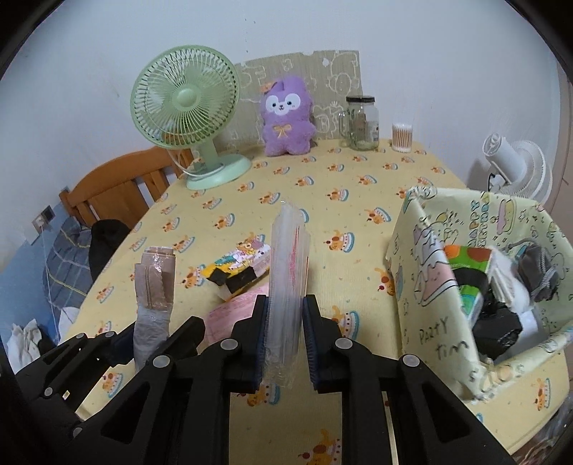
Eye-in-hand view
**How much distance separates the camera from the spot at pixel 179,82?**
0.277 m

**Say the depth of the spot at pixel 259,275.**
0.232 m

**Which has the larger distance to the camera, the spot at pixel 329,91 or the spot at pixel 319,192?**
the spot at pixel 329,91

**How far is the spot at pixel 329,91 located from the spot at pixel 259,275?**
0.546 m

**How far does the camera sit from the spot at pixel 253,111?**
0.548 m

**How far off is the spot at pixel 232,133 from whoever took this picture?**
0.600 m

